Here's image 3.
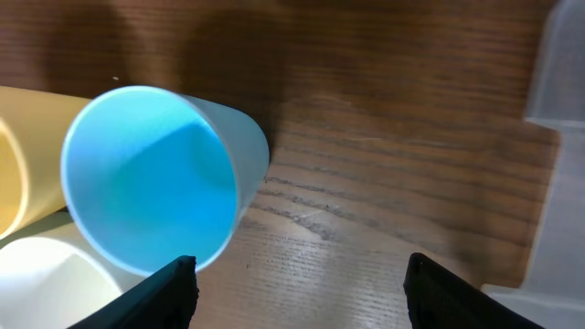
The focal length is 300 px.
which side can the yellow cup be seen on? Left
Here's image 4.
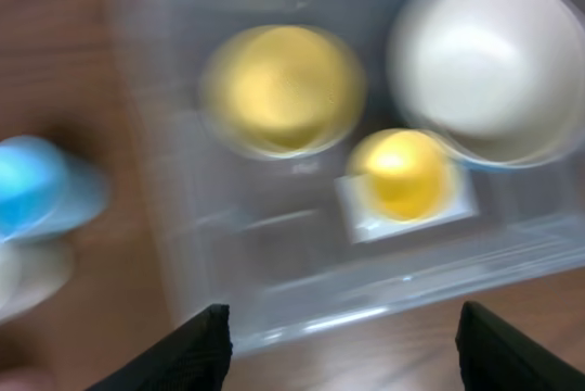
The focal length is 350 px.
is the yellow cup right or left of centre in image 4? Right
